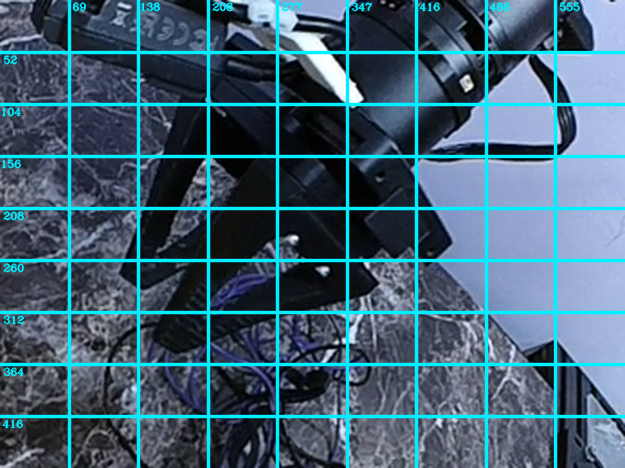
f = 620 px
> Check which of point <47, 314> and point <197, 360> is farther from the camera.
point <197, 360>
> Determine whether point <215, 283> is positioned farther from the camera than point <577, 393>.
no
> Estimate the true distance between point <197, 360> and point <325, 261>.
11.2 centimeters
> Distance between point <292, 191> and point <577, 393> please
50.4 centimeters
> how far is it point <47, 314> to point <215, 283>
9.8 centimeters
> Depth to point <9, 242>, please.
25.7 centimeters
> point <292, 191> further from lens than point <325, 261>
no
